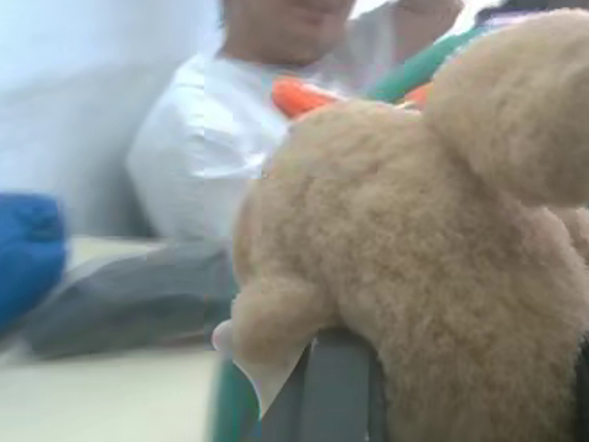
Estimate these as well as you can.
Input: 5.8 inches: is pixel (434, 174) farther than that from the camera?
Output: no
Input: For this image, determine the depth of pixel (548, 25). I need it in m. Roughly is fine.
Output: 0.08 meters
